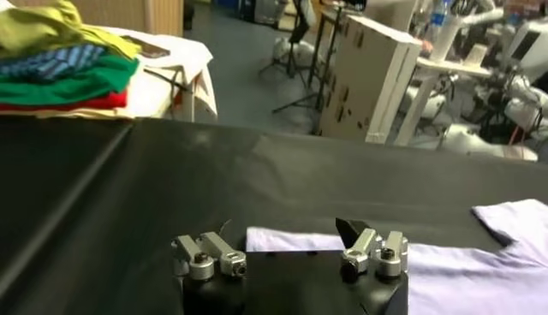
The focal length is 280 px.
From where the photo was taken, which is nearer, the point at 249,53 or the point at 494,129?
the point at 494,129

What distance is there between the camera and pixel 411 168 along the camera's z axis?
0.497 metres

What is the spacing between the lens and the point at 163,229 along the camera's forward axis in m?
0.312

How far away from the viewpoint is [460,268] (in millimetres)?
330

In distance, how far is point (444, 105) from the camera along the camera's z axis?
3.265 metres

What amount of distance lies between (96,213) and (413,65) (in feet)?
4.111

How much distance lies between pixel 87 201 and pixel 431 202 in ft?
1.538

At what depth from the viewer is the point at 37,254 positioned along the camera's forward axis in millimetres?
267

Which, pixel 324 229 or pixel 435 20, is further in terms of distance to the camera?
pixel 435 20

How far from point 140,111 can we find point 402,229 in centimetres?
47.8

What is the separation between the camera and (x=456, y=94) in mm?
3704

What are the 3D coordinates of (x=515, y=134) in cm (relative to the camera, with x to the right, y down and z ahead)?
(158.4, -15.7, 183.3)

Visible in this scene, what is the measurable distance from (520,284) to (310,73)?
10.136 feet

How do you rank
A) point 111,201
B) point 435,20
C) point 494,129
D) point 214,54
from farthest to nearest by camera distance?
point 214,54 > point 494,129 > point 435,20 > point 111,201

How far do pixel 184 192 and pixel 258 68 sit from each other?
3205 millimetres

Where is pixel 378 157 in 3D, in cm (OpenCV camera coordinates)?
(18.7, -0.1, 50.5)

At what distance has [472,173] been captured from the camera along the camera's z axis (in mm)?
515

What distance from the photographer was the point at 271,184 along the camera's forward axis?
1.328 ft

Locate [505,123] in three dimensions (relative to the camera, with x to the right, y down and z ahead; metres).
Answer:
(1.619, -0.244, 1.950)

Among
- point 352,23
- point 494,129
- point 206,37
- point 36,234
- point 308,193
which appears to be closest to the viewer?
point 36,234

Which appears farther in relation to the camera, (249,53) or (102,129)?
(249,53)

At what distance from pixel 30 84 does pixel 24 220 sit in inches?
10.64

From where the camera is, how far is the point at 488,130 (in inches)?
77.31
